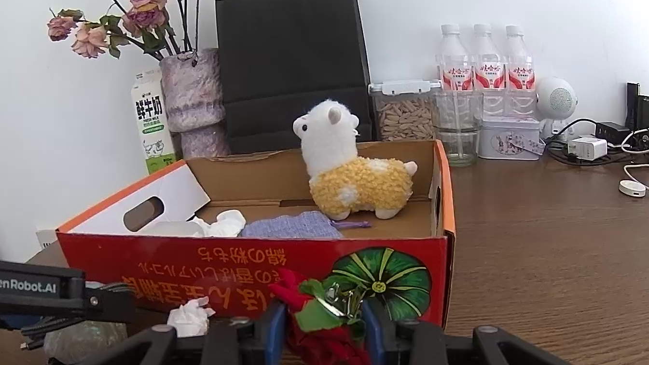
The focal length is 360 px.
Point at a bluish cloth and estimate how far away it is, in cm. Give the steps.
Position in the image: (309, 223)
Opposite edges: (247, 223), (331, 224)
Apparent size = sqrt((331 - 247)**2 + (224 - 223)**2) = 84 px
True size ~ 8.3 cm
Depth = focal length * true size / apparent size = 360 * 8.3 / 84 = 35.6 cm
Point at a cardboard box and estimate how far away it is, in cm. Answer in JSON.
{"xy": [408, 256], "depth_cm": 17.8}
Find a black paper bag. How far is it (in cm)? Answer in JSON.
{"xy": [293, 51], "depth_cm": 54.6}
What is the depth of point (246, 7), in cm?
53.5
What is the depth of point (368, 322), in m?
0.111
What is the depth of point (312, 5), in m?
0.509
